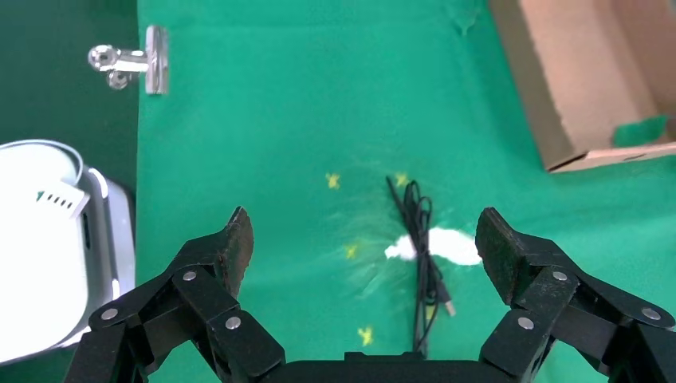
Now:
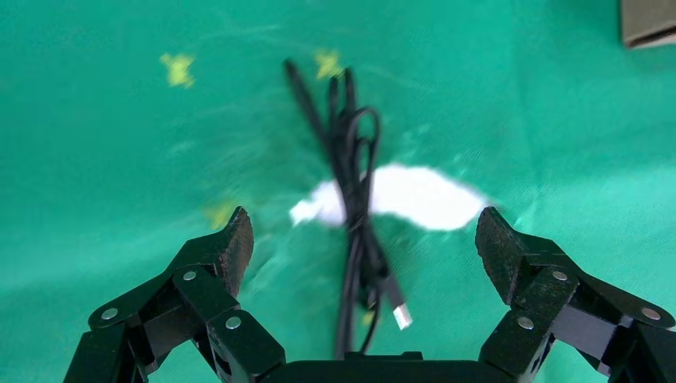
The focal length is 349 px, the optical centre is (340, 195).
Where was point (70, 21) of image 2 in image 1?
[287, 159]
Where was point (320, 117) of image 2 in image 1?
[400, 203]
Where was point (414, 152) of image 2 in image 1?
[446, 221]
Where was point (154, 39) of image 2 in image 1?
[323, 167]
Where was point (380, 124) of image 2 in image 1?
[431, 206]
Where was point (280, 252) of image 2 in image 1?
[380, 273]
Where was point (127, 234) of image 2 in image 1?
[303, 259]
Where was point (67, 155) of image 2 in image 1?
[279, 218]
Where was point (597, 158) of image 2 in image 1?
[544, 227]
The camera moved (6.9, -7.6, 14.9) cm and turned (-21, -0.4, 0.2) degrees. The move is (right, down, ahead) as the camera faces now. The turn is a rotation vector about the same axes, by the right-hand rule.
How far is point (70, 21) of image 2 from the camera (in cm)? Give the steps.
Same point in image 1: (287, 159)
Lens distortion: small
Corrected for the turn = (287, 159) rotated by (21, 0.4, -0.2) degrees = (283, 18)
Shift in x = 283 − 70 = 213 px
Pixels from centre = 283 − 340 = -57 px
Depth = (focal length × move right − pixels from centre × move ahead) / shift = (349 × 6.9 − (-57) × 14.9) / 213 = (2408.1 − (-849.3)) / 213 = 3257.4 / 213 = 15.3 cm
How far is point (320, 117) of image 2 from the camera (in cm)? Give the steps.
Same point in image 1: (400, 203)
Lens distortion: small
Corrected for the turn = (400, 203) rotated by (21, 0.4, -0.2) degrees = (406, 70)
Shift in x = 406 − 320 = 86 px
Pixels from centre = 406 − 340 = 66 px
Depth = (focal length × move right − pixels from centre × move ahead) / shift = (349 × 6.9 − 66 × 14.9) / 86 = (2408.1 − 983.4) / 86 = 1424.7 / 86 = 16.6 cm
